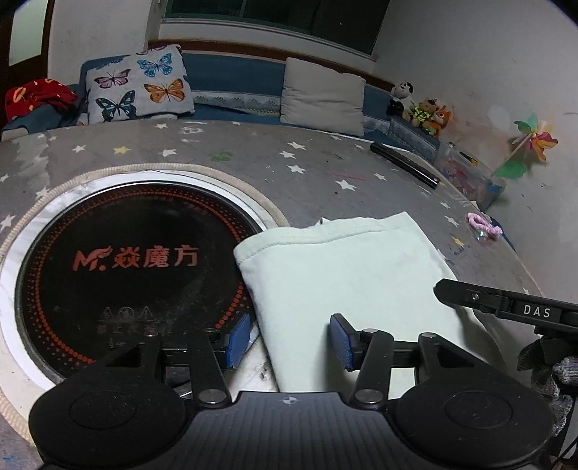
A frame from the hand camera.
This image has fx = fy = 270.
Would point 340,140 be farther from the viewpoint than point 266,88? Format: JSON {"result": false}
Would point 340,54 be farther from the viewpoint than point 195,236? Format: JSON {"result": true}
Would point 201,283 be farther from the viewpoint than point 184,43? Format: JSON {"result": false}
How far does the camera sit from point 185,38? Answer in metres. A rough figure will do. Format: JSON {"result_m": 1.5}
